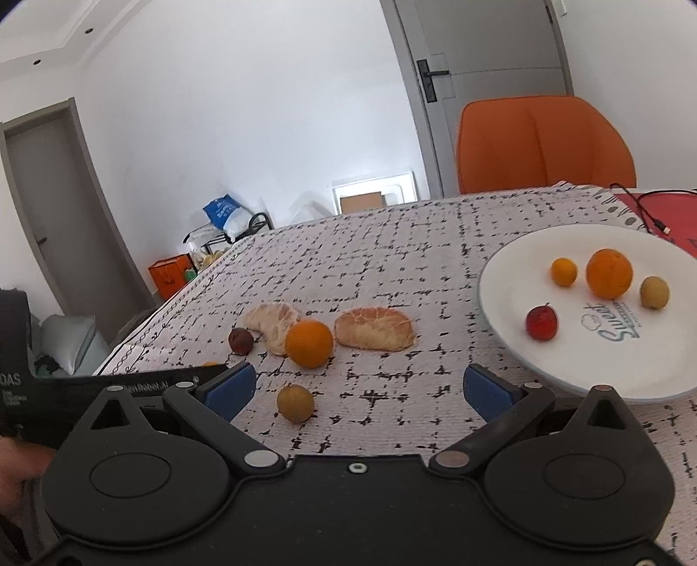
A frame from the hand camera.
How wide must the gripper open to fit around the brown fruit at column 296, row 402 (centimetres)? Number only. 2.6
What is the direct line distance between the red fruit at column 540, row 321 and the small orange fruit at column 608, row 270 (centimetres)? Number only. 7.6
